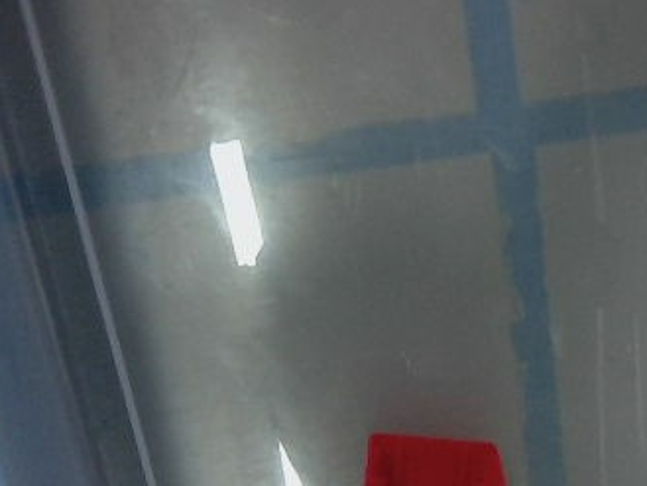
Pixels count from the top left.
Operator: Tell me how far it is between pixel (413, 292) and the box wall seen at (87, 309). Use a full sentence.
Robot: The box wall seen at (87, 309) lies at a distance from pixel (413, 292) of about 7.7 cm.
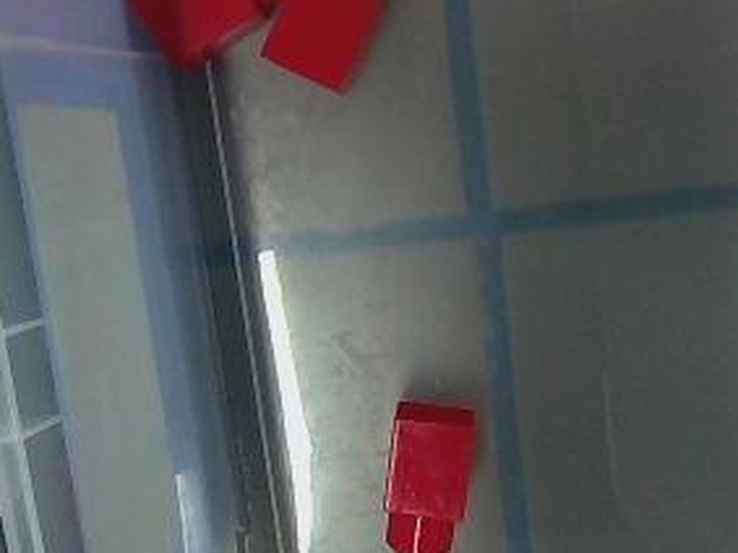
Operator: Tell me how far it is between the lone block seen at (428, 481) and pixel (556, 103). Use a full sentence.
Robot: Pixel (556, 103) lies at a distance from the lone block seen at (428, 481) of about 15.2 cm.
